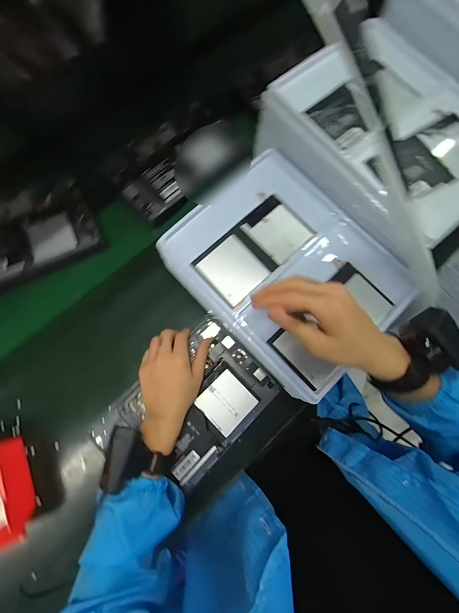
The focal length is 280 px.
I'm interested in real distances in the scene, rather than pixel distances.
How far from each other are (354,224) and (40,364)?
562mm

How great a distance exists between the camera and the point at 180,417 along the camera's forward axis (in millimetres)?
386

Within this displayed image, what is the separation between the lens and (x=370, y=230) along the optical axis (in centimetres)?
40.9

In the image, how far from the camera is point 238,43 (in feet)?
2.069

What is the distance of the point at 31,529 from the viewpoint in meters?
0.399

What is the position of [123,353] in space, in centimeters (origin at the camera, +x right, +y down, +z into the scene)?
(-20.6, 9.1, 53.5)

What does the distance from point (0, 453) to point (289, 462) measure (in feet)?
1.431

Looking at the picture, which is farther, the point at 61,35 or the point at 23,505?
the point at 61,35

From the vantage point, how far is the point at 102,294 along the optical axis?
0.522 m

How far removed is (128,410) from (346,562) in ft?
1.302

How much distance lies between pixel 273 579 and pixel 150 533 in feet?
0.556

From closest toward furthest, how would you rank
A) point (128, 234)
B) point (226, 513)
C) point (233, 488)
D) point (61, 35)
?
1. point (226, 513)
2. point (233, 488)
3. point (128, 234)
4. point (61, 35)

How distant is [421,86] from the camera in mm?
429

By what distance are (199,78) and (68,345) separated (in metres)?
0.603

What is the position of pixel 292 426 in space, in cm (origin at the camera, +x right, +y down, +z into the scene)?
(11.3, 21.3, 49.0)

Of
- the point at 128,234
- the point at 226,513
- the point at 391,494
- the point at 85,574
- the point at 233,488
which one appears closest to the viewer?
the point at 391,494

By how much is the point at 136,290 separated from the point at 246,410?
305 mm

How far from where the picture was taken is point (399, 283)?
41.0 cm

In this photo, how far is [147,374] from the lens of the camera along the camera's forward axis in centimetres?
40.3

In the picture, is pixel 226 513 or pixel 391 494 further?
pixel 226 513

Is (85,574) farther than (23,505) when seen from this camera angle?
No

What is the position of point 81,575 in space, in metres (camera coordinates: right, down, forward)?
(-0.165, 0.301, 0.308)

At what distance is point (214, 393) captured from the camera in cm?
43.4
